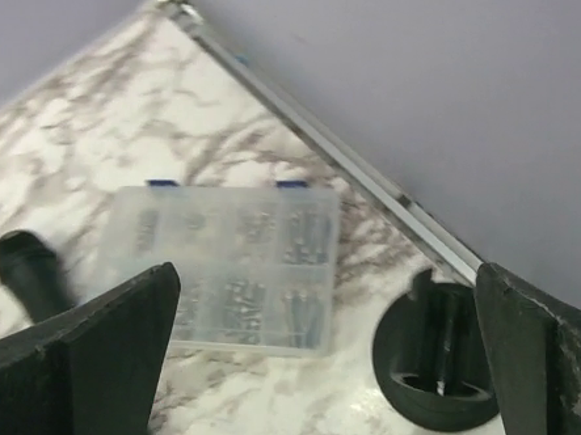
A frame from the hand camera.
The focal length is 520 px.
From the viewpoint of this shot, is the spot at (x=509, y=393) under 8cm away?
No.
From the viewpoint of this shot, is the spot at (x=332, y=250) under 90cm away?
Yes.
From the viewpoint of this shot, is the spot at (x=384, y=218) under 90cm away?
Yes.
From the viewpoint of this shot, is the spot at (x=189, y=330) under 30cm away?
No.
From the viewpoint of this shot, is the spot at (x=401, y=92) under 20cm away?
No.
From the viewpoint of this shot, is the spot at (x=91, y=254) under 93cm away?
Yes.
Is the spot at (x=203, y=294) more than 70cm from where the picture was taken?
No.
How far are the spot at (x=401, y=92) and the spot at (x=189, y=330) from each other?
About 25.6cm.
